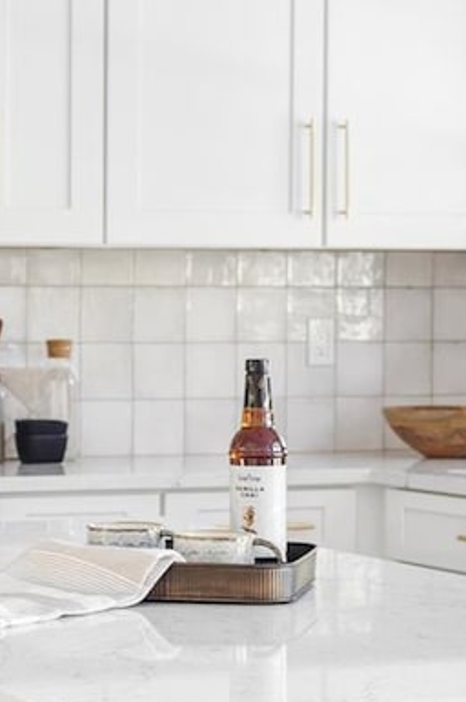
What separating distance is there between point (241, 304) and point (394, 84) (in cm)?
69

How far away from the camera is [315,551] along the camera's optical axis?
2.95m

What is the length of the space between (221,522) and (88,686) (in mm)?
2667

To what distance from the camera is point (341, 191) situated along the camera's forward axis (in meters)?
5.04

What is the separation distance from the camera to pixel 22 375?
16.4 ft

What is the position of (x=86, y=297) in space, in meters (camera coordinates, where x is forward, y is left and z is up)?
(5.18, 0.36, 0.13)

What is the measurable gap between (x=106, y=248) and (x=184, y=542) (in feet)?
8.34

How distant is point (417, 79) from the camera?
5131 millimetres

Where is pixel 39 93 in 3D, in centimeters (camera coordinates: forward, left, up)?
(475, 44, 58)

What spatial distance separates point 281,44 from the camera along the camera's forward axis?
498cm

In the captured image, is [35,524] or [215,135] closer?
[35,524]

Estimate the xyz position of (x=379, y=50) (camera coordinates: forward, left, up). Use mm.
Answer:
(5088, -351, 723)

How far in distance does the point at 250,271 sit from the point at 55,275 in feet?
1.75

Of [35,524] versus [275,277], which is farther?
[275,277]

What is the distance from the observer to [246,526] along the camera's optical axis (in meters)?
2.66

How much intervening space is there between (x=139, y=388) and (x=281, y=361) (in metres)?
0.40

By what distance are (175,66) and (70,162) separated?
346 millimetres

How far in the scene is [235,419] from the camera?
17.5 ft

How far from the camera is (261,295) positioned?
212 inches

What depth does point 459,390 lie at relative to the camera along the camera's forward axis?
562cm

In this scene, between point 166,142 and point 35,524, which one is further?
point 166,142
